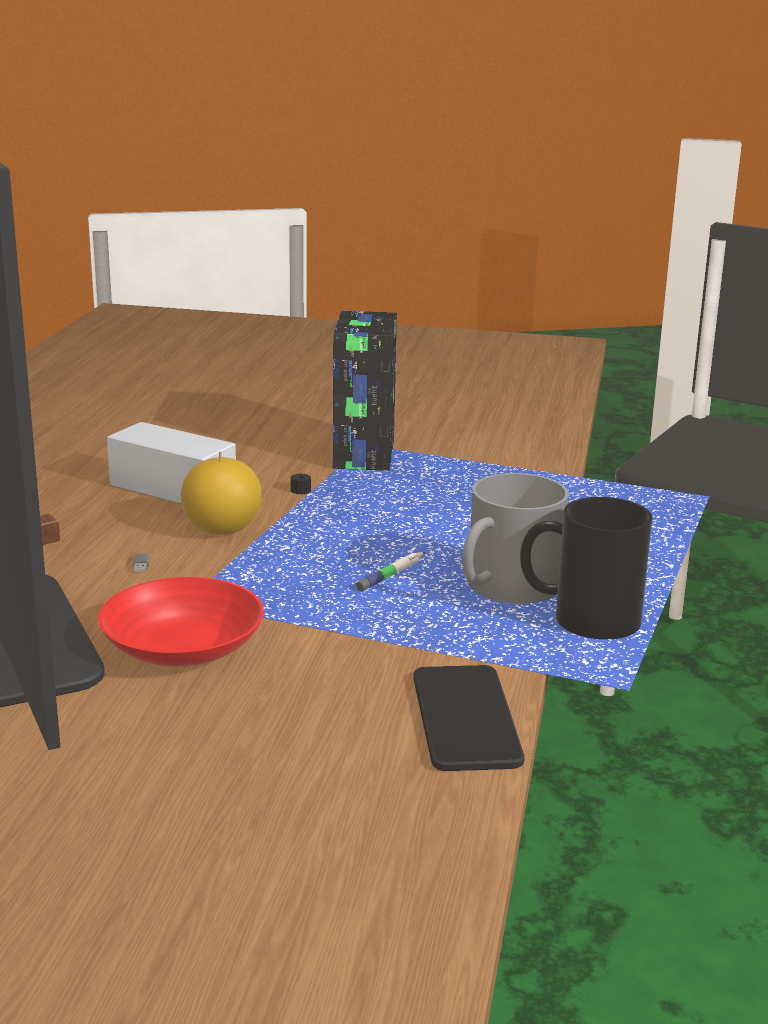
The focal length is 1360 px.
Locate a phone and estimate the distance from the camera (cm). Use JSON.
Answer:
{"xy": [467, 719], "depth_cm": 107.0}

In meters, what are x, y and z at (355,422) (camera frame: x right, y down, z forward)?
(-0.033, -0.103, 1.558)

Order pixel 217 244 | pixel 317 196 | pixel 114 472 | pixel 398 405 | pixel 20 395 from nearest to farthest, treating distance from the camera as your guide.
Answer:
pixel 20 395 → pixel 114 472 → pixel 398 405 → pixel 217 244 → pixel 317 196

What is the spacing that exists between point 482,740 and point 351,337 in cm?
61.3

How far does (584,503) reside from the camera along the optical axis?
123.7 centimetres

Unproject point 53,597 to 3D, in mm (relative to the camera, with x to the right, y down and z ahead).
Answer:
(-303, 79, 1246)

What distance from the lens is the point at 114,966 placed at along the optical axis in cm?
82.1

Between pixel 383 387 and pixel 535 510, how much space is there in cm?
36.1

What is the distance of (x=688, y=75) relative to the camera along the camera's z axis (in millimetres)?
4794

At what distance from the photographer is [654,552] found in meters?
1.385

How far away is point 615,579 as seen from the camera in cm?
118.8

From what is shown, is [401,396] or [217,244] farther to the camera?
[217,244]

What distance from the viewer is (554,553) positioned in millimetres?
1267

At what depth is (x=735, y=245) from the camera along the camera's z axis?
2609mm

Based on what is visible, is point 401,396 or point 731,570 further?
point 731,570

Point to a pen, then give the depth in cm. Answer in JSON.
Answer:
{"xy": [388, 571], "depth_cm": 131.2}

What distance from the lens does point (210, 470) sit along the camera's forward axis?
137.2cm

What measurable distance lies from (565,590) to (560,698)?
144.6 centimetres

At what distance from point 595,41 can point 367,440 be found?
354.1cm
